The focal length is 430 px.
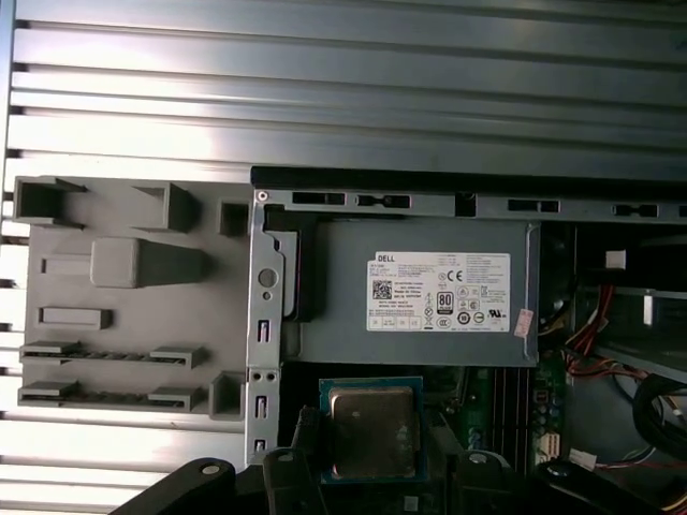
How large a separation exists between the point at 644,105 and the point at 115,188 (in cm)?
49.4

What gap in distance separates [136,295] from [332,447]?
0.959ft

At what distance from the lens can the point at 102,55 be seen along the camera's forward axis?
38.8 centimetres

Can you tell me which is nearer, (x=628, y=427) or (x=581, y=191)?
(x=581, y=191)

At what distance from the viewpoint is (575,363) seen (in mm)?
359

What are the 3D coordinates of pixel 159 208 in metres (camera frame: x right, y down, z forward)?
(-0.165, -0.049, 0.378)

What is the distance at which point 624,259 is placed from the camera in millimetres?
231

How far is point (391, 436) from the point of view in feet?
0.49

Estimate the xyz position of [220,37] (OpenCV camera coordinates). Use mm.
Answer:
(-114, -210, 389)

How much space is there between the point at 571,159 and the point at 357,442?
1.169 feet

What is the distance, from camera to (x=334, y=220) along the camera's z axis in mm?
227

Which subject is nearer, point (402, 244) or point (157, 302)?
point (402, 244)

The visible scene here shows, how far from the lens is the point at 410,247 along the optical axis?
22.9 centimetres

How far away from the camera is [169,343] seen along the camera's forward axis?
37.7cm

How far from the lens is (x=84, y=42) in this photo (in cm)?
38.8

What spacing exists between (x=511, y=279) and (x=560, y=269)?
0.18 meters

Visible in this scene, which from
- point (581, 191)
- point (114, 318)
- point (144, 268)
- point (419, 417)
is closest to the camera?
point (419, 417)
